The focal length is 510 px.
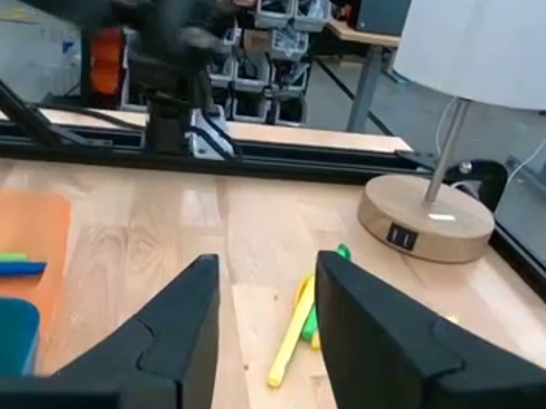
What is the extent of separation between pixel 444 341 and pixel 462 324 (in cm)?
41.3

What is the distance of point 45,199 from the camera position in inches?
19.35

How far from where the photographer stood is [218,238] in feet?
1.63

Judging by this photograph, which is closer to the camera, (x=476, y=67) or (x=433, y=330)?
(x=433, y=330)

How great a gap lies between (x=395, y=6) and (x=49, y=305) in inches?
83.09

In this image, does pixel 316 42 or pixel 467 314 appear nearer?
pixel 467 314

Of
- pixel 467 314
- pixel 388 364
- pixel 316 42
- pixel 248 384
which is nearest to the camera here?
pixel 388 364

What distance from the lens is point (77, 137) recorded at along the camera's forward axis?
0.58 m

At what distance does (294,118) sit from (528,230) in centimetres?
120.4

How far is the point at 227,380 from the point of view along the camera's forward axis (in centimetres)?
34.9

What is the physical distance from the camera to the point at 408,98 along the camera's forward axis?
11.951 ft

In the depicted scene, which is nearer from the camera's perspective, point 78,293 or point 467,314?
point 78,293

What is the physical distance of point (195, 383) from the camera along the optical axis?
0.227 ft

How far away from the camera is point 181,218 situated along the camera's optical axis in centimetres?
51.5

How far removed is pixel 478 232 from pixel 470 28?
0.21 m

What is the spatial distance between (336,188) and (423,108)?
10.118 ft

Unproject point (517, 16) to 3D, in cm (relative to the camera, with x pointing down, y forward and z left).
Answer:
(-14.9, 41.3, -19.1)

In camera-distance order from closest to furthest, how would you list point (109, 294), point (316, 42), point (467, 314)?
point (109, 294) < point (467, 314) < point (316, 42)

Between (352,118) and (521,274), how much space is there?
226.2 centimetres

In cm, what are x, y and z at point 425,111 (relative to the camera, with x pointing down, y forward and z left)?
(-62.2, 344.2, -99.8)

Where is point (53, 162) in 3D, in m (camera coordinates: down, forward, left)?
(-0.049, 0.565, 0.259)

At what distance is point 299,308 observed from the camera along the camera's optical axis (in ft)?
1.36

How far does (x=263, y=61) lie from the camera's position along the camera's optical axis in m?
2.20
